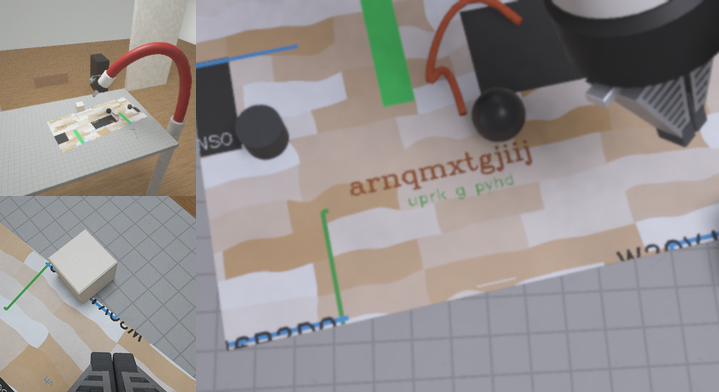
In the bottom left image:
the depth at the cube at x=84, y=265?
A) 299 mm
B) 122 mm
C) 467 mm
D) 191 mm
D) 191 mm
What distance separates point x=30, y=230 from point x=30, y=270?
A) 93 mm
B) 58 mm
B) 58 mm
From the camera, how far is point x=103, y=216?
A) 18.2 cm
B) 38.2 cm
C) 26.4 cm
C) 26.4 cm
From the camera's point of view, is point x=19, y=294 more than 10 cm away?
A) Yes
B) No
A) Yes
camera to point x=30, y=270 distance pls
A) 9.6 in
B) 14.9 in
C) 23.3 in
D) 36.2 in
A) 9.6 in
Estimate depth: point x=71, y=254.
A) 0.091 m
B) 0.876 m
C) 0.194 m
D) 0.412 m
C) 0.194 m
